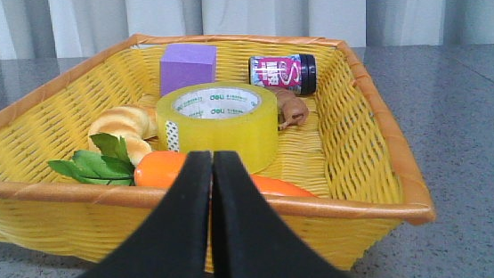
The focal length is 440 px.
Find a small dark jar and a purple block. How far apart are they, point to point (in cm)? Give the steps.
Small dark jar: at (283, 73), depth ≈ 51.1 cm
Purple block: at (189, 67), depth ≈ 48.2 cm
Offset across the image ≈ 10.9 cm
Depth offset = 51.1 − 48.2 = 2.9 cm
Total distance = √(offset across the image² + depth offset²) = √(10.9² + 2.9²) = 11.3 cm
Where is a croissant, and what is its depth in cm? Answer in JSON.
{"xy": [122, 126], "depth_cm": 38.0}
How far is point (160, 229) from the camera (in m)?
0.076
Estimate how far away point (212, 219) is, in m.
0.100
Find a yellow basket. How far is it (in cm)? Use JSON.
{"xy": [10, 118], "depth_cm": 33.3}
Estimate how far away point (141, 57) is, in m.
0.575
